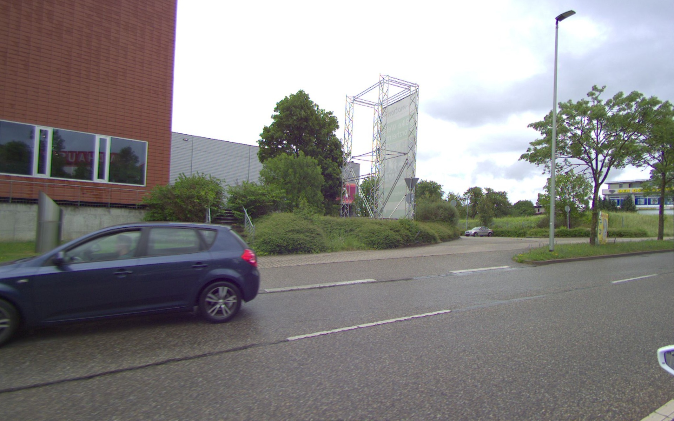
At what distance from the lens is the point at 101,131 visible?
19.2 meters

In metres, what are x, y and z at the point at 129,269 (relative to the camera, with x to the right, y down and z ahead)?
(-2.84, 0.74, 4.66)

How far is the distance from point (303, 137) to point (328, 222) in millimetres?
10755

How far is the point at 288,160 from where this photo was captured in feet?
70.7

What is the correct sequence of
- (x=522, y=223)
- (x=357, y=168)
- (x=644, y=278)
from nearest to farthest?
(x=644, y=278)
(x=522, y=223)
(x=357, y=168)

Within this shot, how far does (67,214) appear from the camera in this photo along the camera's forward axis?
1697 cm

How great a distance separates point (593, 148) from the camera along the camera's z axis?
810 inches

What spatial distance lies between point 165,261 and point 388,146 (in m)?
22.0

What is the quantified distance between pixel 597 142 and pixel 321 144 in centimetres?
1795

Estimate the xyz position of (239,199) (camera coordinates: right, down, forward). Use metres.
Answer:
(-5.11, -0.65, 17.61)

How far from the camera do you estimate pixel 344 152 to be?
2478cm

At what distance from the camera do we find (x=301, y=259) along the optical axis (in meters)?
5.83

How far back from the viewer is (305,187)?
841 inches

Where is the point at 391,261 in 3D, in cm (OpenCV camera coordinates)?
(177, 160, 1180)

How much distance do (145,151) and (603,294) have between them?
22120 millimetres

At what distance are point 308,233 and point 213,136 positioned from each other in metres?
40.9

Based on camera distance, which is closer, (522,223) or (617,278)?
(617,278)

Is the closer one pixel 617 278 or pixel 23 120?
pixel 617 278

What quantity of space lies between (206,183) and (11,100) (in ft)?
32.7

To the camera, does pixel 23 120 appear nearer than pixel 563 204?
Yes

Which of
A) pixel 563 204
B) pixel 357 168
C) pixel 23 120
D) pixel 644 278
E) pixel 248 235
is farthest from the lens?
pixel 357 168

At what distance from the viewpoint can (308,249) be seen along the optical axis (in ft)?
47.0

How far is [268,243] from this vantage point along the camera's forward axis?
18.5 ft
